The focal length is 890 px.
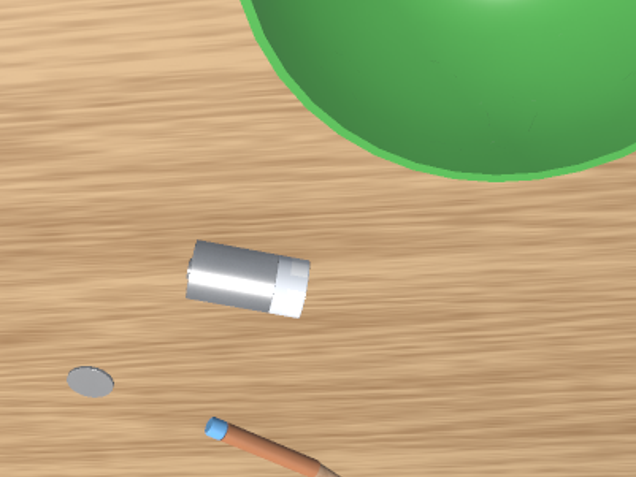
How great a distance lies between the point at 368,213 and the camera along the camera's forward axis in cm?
37.7

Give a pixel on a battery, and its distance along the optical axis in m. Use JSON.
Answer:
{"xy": [248, 279], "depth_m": 0.377}

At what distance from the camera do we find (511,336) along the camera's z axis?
0.425 meters

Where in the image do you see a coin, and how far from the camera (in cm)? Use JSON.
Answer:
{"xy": [91, 381], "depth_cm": 46.2}

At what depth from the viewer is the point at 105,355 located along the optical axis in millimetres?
450

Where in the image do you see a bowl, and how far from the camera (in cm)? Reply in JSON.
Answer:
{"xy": [519, 2], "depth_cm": 29.9}

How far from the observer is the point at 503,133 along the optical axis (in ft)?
0.951

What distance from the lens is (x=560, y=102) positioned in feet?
0.954

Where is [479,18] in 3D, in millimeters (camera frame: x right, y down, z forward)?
(55, -75, 301)

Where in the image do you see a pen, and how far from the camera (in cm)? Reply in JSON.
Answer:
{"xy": [270, 450], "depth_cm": 48.4}

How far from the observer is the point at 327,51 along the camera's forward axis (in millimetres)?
280

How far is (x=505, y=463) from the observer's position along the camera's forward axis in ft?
1.627

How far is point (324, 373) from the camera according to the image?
451mm

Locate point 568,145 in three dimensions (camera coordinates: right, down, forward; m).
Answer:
(0.081, -0.030, 0.281)
